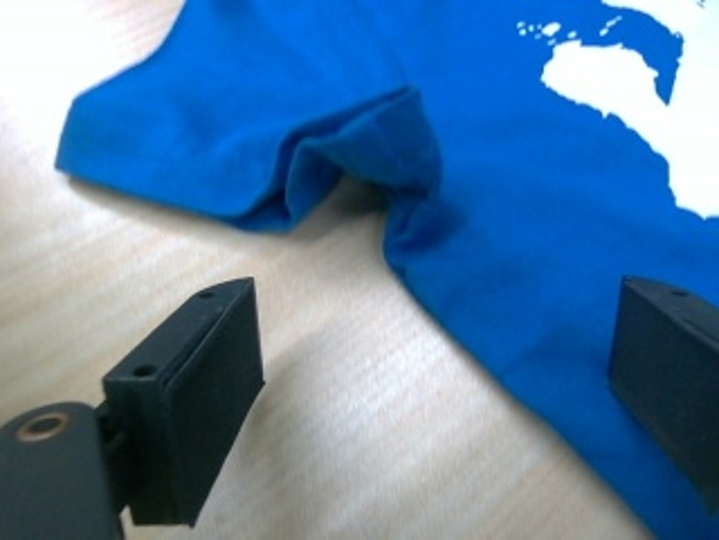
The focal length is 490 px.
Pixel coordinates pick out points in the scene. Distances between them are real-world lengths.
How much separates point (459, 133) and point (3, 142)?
0.14 m

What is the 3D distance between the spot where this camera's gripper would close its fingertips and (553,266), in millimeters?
30

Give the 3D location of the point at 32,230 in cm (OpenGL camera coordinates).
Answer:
(-8.9, 1.1, -14.0)

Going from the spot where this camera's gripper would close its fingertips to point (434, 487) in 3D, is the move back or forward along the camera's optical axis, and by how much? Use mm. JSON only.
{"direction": "back", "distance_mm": 17}

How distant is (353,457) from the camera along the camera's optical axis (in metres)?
0.10

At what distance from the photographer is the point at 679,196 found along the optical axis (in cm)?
12.2

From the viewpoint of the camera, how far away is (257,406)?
108 millimetres

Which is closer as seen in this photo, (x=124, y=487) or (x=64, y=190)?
(x=124, y=487)

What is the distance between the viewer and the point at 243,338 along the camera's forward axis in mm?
86

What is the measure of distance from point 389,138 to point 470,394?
0.06 meters

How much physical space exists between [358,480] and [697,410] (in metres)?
0.06

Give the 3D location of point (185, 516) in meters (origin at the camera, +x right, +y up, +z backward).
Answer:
(-0.023, -0.033, -0.067)

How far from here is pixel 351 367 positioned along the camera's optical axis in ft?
0.36

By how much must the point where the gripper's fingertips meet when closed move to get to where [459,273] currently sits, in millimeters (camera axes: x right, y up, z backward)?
(6, 7, -4)

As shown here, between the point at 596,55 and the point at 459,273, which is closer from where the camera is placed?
the point at 459,273

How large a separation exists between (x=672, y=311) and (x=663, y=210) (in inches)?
2.40

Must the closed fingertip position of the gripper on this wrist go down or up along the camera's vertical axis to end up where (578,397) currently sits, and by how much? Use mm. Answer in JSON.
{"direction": "down", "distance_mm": 19}

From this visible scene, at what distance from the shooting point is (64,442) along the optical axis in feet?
0.19

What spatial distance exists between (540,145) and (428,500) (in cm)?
9.7

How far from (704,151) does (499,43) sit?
7.2cm

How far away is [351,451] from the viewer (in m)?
0.10

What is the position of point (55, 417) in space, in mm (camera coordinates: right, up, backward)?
(-38, -18, -63)

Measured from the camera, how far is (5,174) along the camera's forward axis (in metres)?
0.15

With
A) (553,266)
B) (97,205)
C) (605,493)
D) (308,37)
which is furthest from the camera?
(308,37)

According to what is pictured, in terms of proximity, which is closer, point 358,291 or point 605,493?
point 605,493

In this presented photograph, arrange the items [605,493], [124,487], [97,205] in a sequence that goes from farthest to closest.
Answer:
[97,205], [605,493], [124,487]

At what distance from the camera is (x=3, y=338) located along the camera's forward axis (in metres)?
0.12
